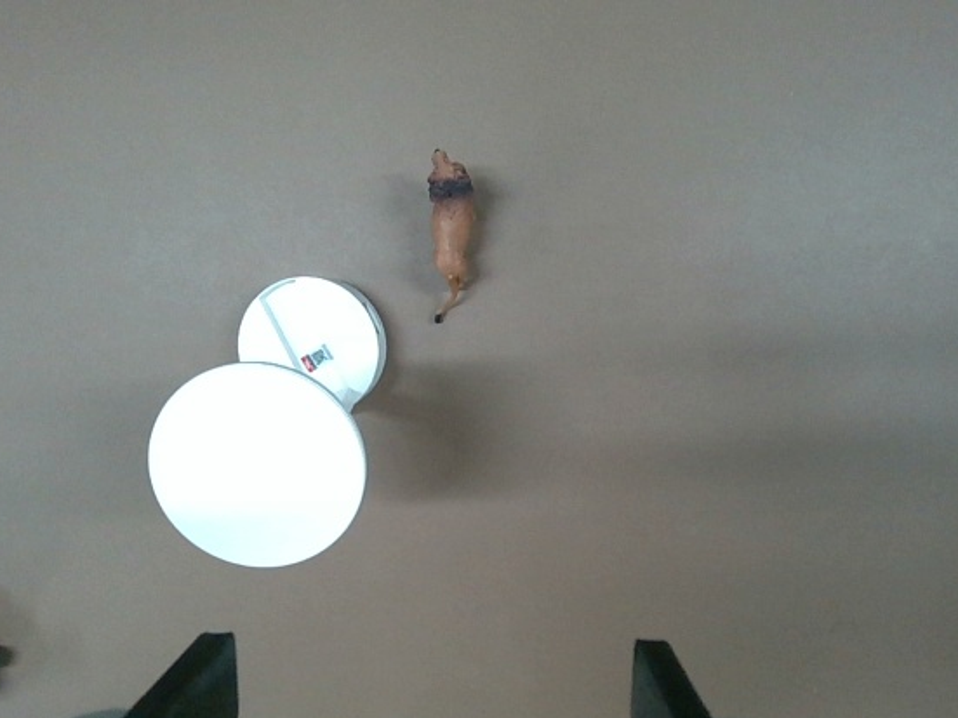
**Question:** What is the Euclidean distance from the gripper fingertips to the lion in cm? Number only.
**Answer:** 39.8

